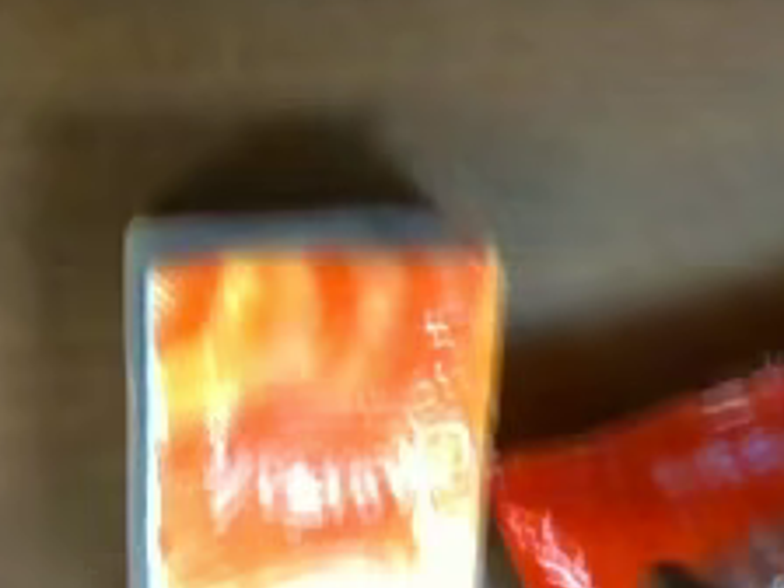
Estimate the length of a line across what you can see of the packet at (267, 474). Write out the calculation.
True size: about 5.6 cm
Opposite edges: (131, 474), (484, 474)
Apparent size = 484 - 131 = 353 px
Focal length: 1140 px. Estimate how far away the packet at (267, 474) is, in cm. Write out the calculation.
Distance from the camera = focal length * true size / apparent size = 1140 * 5.6 / 353 = 18.1 cm
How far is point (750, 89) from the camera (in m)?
0.20
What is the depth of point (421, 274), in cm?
17.2
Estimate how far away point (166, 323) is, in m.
0.17
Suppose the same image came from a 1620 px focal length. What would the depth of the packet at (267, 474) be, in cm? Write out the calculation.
Distance from the camera = focal length * true size / apparent size = 1620 * 5.6 / 353 = 25.7 cm
